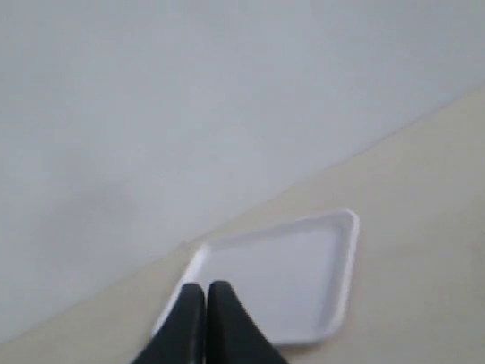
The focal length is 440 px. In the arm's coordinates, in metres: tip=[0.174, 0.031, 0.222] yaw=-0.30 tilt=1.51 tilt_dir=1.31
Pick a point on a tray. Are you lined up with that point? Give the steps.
Tray: pixel (287, 272)
Where the gripper would land if lowered vertically: below the image
Error right in the image ≈ -0.038 m
Error up in the image ≈ 0.360 m
Image right, in the arm's axes = (cos(yaw), sin(yaw)) = (cos(-0.30), sin(-0.30)) = (0.955, -0.296)
Image up, in the arm's axes = (-sin(yaw), cos(yaw)) = (0.296, 0.955)
Move = error right · image right + error up · image up = -0.038 · (0.955, -0.296) + 0.360 · (0.296, 0.955) = (0.070, 0.355) m
Target = tip + move = (0.174, 0.031) + (0.070, 0.355) = (0.244, 0.386) m
Length of the move = √(0.070² + 0.355²) = 0.362 m
Lined up (within 0.02 m)? 0.362 ≥ 0.02, so no
